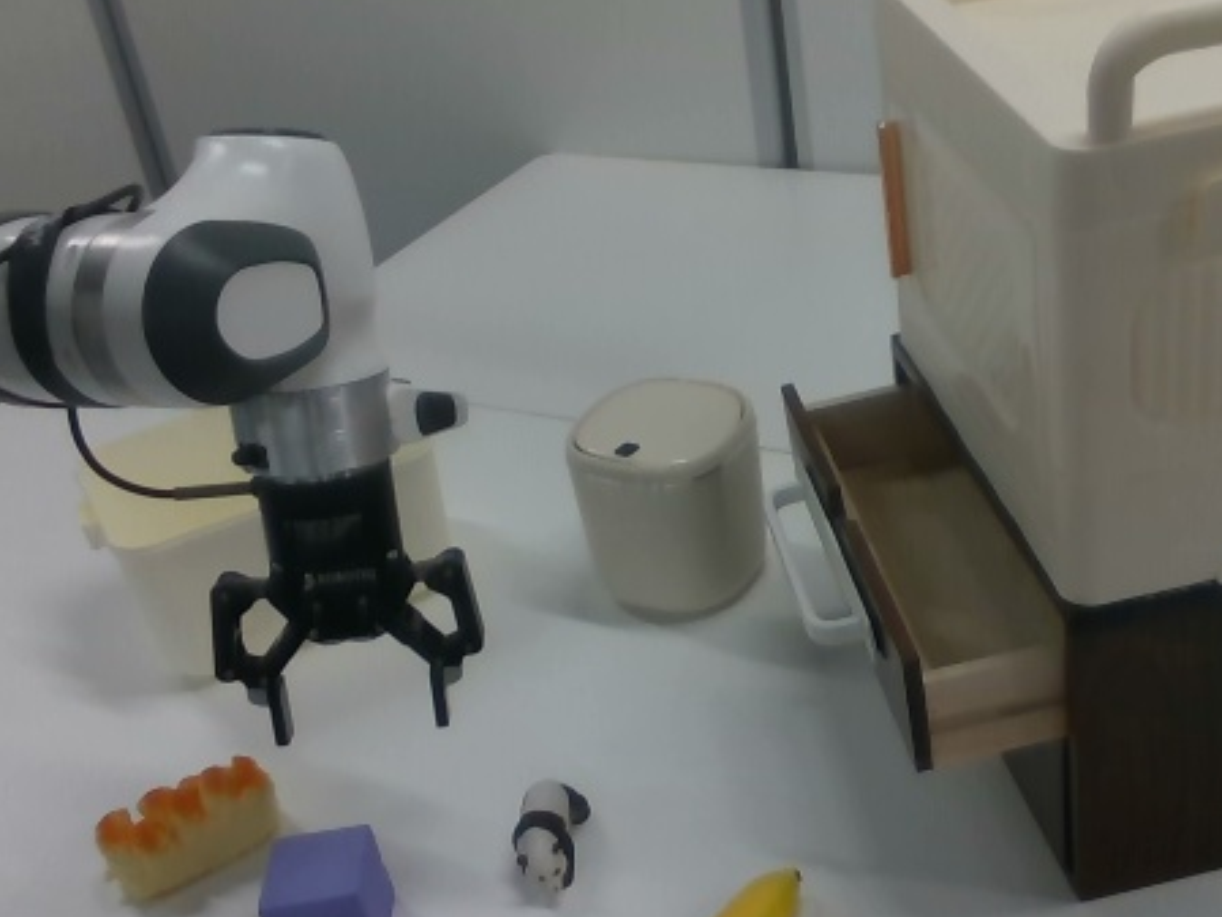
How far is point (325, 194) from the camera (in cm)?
85.7
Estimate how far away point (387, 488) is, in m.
0.93
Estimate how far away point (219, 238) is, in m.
0.79
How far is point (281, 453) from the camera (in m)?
0.88
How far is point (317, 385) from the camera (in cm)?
87.6
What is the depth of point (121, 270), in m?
0.78
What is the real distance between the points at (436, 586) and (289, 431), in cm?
12.8
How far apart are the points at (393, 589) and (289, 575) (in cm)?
5.8
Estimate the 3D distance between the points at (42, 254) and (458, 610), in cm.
29.3
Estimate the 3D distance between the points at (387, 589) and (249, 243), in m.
0.23
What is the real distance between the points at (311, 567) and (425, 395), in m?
0.12
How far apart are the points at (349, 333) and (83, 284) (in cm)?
14.4
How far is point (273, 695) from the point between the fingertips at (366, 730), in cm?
5.9
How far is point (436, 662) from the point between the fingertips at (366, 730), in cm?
6.6
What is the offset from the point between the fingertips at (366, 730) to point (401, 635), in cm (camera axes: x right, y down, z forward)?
2.8, -5.9, -3.4
